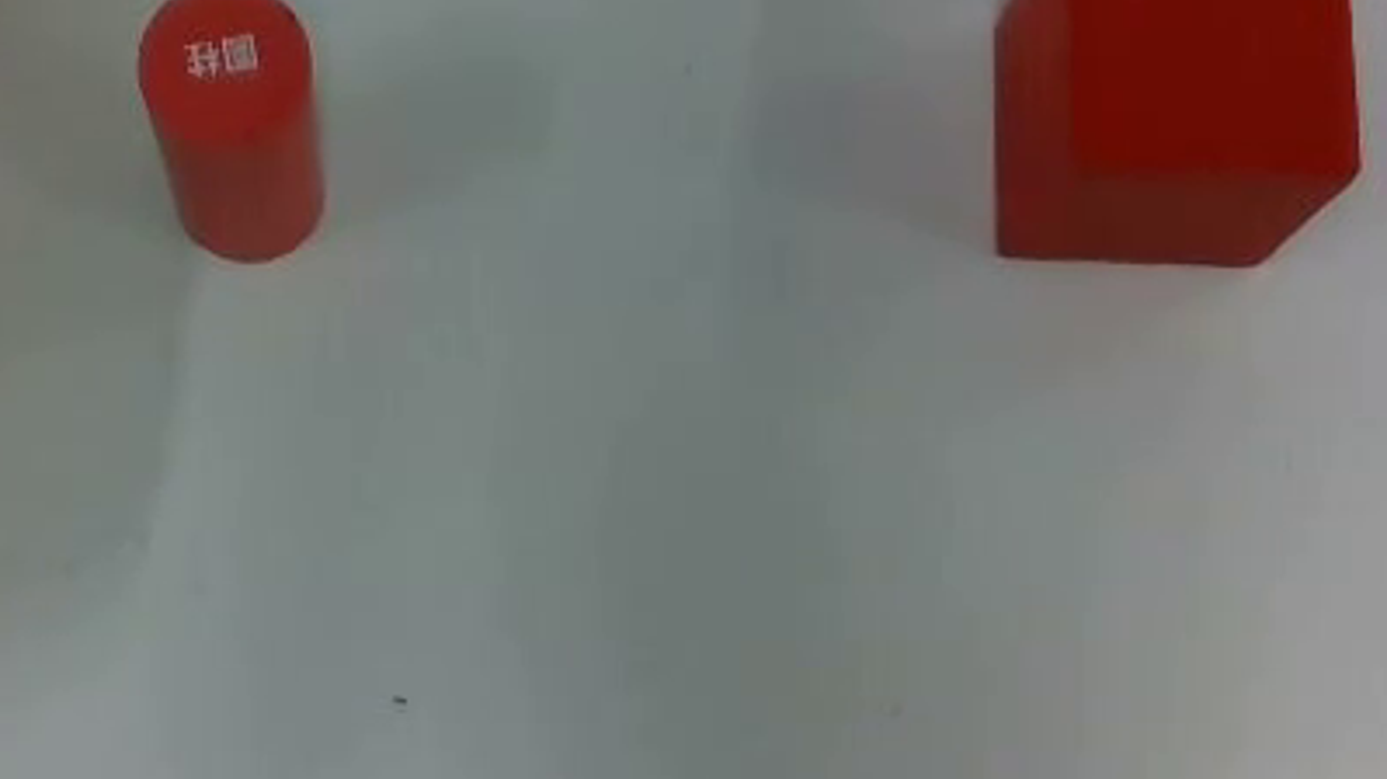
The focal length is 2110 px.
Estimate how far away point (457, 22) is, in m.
0.42
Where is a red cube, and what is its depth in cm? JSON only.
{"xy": [1176, 81], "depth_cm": 36.4}
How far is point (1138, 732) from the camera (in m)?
0.38
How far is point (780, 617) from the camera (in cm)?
39.1
